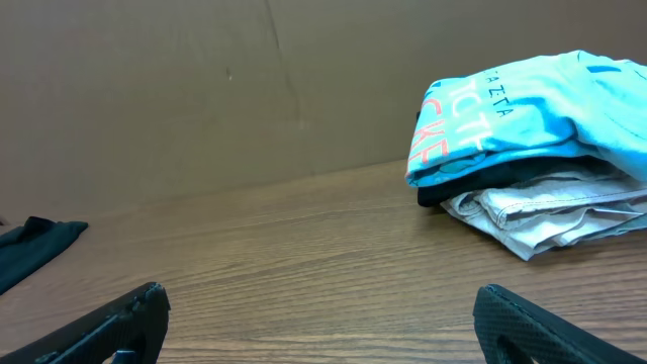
Along the viewing direction, how far away is the spot at (317,284)?
Options: 247 millimeters | 373 millimeters | 564 millimeters
373 millimeters
Compute the norm of the vector from the spot at (317,284) to the spot at (29,128).
Options: 699 millimeters | 430 millimeters | 1136 millimeters | 265 millimeters
699 millimeters
Quick one: how much further out is the spot at (294,209) than the spot at (509,142)?
Options: 665 millimeters | 394 millimeters | 234 millimeters | 139 millimeters
234 millimeters
Camera-wise, the spot at (16,323) or the spot at (190,208), which is closer?
Options: the spot at (190,208) | the spot at (16,323)
the spot at (16,323)
Checking: how far is the spot at (179,226) from my camera right now?
Options: 2405 millimeters | 294 millimeters | 1193 millimeters | 592 millimeters
592 millimeters
Please report the distance between the lens and the spot at (29,128).
Options: 323 millimeters | 1375 millimeters | 666 millimeters | 156 millimeters
666 millimeters
How long would a straight line from the spot at (190,208) to the spot at (179,226) be?
Options: 66 millimeters | 33 millimeters
66 millimeters
